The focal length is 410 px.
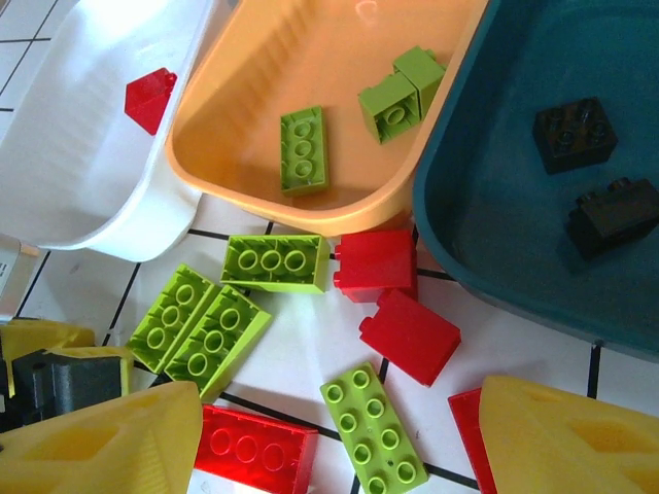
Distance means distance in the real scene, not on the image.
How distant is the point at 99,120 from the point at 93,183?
0.204 feet

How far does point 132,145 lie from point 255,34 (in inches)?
5.89

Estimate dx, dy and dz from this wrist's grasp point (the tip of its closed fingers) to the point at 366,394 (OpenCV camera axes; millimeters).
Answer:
(17, 41, 121)

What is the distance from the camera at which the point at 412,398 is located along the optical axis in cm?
21.5

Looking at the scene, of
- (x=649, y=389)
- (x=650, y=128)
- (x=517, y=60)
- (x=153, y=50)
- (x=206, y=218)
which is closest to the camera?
(x=649, y=389)

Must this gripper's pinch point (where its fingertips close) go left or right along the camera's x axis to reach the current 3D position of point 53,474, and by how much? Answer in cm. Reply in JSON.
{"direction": "left", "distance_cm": 4.1}

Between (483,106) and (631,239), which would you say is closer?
(631,239)

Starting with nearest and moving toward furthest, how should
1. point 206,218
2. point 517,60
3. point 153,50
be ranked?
point 517,60 < point 206,218 < point 153,50

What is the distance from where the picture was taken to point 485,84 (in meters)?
0.223

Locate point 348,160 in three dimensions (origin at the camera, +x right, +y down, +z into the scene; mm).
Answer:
(13, -62, 278)

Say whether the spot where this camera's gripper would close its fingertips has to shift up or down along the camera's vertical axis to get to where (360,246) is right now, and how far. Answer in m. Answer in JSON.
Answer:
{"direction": "up", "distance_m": 0.037}

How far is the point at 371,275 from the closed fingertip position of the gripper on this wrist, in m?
0.125

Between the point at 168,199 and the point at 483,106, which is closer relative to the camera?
the point at 483,106

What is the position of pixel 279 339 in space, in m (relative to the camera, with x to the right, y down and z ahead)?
(-0.031, 0.054, 0.251)

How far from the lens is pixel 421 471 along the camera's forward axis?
19.4 cm

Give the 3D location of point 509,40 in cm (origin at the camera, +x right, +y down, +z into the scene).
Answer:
(10.5, -12.3, 23.6)

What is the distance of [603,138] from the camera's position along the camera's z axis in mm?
211

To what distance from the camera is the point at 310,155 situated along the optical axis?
0.278m

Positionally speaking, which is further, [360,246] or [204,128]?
[204,128]

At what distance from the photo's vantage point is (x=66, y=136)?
346 mm

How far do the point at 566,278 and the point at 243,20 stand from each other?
10.24 inches

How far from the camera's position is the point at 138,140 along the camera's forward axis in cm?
35.3

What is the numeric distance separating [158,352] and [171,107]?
0.153 meters

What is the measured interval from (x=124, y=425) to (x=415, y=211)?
0.468ft

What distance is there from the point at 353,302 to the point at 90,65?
32.6 cm

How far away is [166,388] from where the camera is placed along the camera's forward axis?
84 millimetres

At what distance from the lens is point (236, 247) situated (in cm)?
26.3
